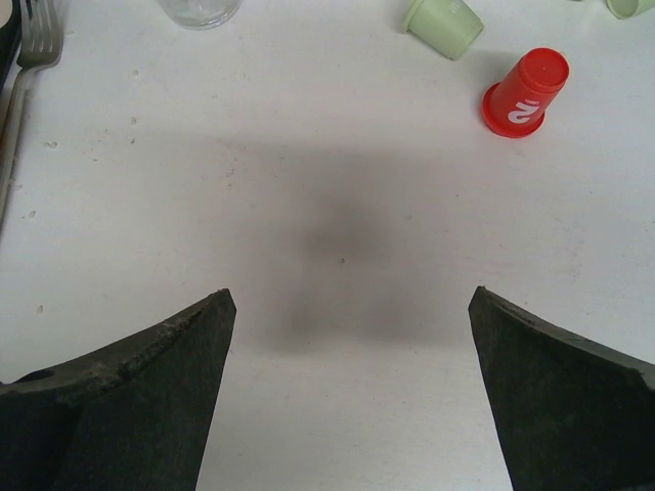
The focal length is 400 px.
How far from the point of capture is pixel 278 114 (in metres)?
0.246

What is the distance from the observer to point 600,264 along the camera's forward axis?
0.217m

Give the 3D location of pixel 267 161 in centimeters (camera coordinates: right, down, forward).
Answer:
(-3.6, -5.1, 23.9)

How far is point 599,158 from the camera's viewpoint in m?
0.231

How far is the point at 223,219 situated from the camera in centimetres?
23.2

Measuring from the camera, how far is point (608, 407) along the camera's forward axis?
72 mm

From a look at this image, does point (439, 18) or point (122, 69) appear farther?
point (122, 69)

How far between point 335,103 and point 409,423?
0.614 feet

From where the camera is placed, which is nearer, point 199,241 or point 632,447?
point 632,447

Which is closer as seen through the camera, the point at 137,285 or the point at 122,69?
the point at 137,285

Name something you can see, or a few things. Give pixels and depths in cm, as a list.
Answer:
- worktop (338, 339): 21.4 cm

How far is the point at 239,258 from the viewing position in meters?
0.226

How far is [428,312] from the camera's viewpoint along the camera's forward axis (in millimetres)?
215

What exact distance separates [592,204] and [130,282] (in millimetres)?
265

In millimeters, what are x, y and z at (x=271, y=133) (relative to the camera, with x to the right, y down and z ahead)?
(-35, -69, 243)

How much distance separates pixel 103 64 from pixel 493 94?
0.246m

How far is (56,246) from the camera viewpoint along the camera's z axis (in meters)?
0.232

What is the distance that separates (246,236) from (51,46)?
7.29 inches
